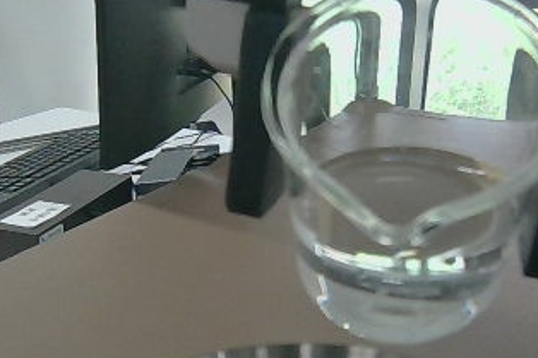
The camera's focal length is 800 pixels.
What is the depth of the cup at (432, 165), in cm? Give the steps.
Real size: about 4.9 cm
Edge pixels: (265, 87), (535, 214)
Size in pixels = sqrt((535 - 265)^2 + (214 - 87)^2) = 298 px
Distance = focal length * real size / size in pixels = 800 * 4.9 / 298 = 13.2 cm
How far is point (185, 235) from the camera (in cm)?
81.4
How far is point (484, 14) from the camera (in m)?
0.128
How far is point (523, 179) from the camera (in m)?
0.122
